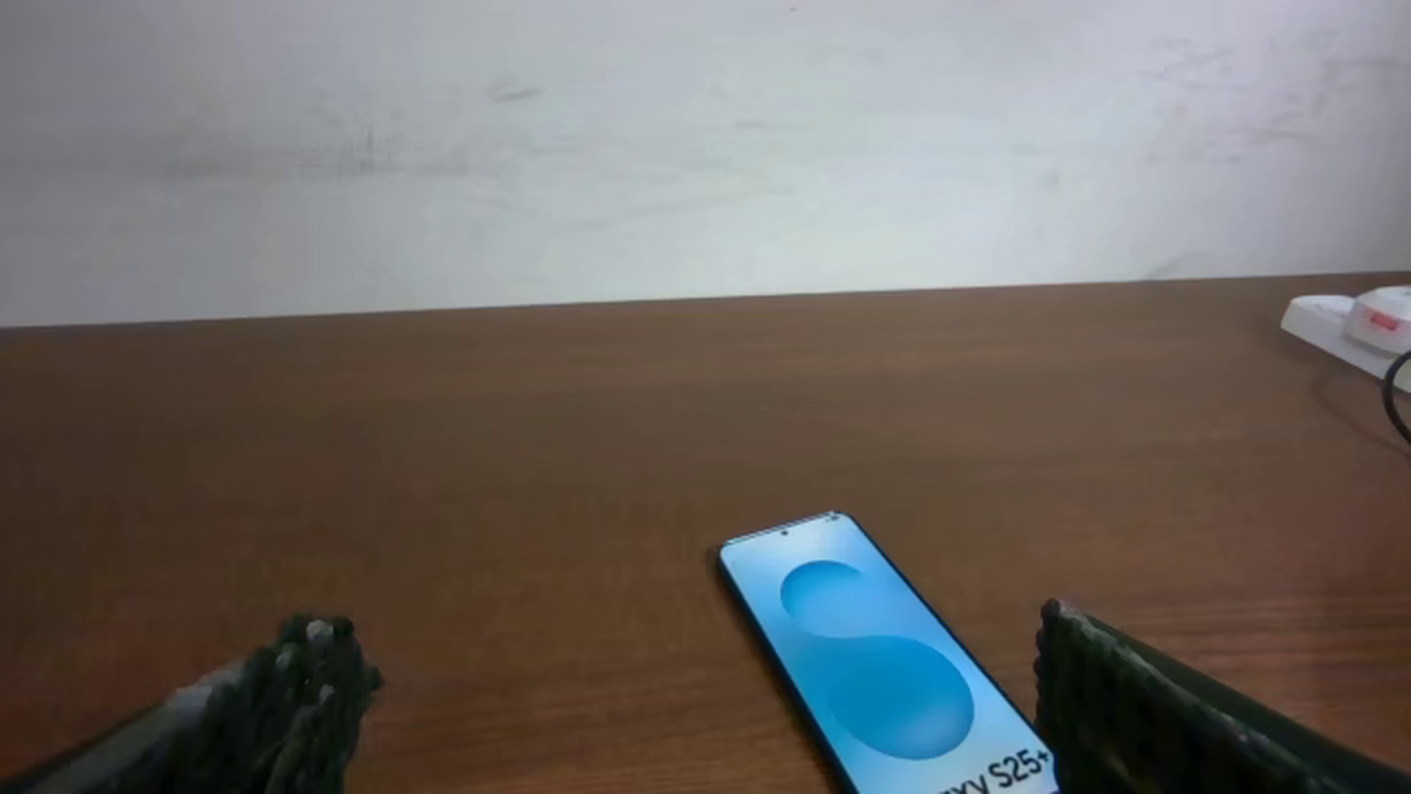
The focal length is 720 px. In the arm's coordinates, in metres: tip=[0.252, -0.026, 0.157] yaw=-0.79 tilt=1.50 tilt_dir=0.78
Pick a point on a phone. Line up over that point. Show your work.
Phone: at (922, 731)
Going straight down, the gripper lands: below the image
Offset right in the image ~ 0.085 m
Offset up in the image ~ 0.106 m
Image right, in the arm's axes = (cos(yaw), sin(yaw)) = (cos(-0.79), sin(-0.79)) = (0.704, -0.710)
Image up, in the arm's axes = (-sin(yaw), cos(yaw)) = (0.710, 0.704)
Move = offset right * image right + offset up * image up = 0.085 * (0.704, -0.710) + 0.106 * (0.710, 0.704) = (0.135, 0.014) m
New position = tip + move = (0.252, -0.026) + (0.135, 0.014) = (0.387, -0.012) m
Length of the move = sqrt(0.135**2 + 0.014**2) = 0.136 m
Lined up already (within 0.02 m)? 0.136 >= 0.02, so no
